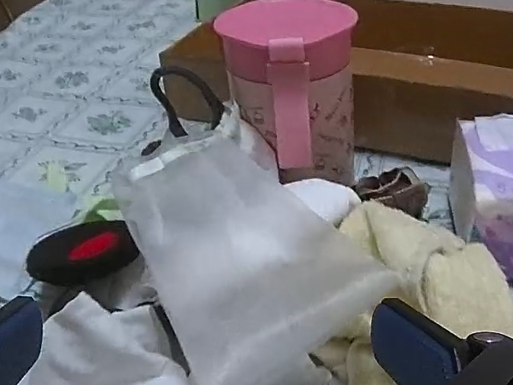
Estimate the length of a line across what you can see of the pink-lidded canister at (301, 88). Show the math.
Actual span ≈ 7.9 cm
Edge pixels: (230, 87), (351, 90)
Span in pixels = √((351 − 230)² + (90 − 87)²) = 121 px
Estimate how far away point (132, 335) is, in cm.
26.4
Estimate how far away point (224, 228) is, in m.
0.275
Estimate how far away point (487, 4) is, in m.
0.621
